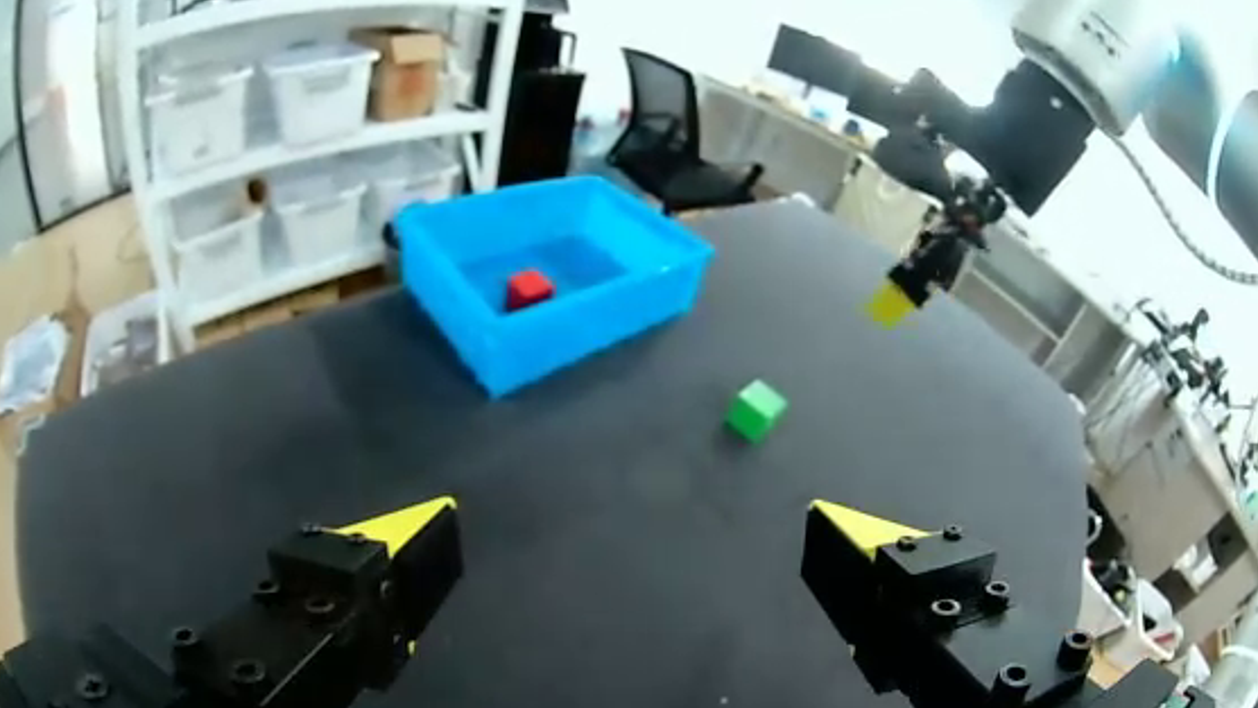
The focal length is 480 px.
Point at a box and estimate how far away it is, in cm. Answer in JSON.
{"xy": [480, 347], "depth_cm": 30.3}
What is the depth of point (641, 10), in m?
2.098
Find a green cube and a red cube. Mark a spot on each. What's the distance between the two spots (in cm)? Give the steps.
Green cube: at (752, 410), depth ≈ 34.0 cm
Red cube: at (532, 290), depth ≈ 37.8 cm
Gap in the image plane ≈ 19.1 cm
Depth gap = 37.8 − 34.0 = 3.8 cm
Straight-line distance = √(gap in the image plane² + depth gap²) = √(19.1² + 3.8²) = 19.5 cm
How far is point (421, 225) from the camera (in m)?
0.368
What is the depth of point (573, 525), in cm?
26.1
